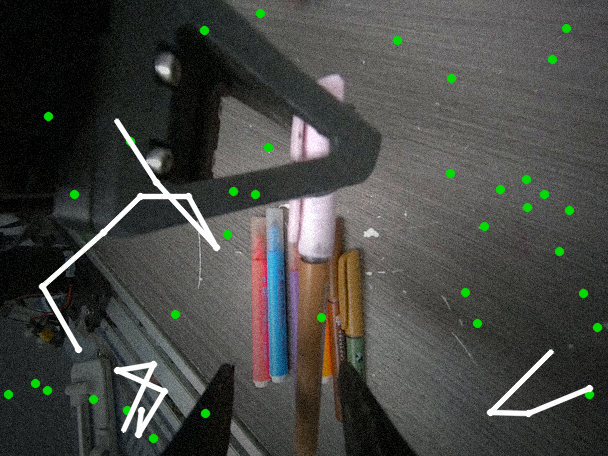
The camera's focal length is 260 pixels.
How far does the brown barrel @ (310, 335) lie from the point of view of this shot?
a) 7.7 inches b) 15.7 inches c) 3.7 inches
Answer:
c)
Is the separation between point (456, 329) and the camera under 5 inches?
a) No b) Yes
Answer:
a)
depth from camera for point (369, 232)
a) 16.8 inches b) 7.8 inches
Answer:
b)
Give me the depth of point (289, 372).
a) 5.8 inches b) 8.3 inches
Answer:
b)
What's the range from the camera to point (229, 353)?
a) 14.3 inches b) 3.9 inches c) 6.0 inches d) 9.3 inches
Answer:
d)
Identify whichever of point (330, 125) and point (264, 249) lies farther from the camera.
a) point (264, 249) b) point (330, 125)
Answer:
a)
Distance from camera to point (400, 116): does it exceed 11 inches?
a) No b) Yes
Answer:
a)
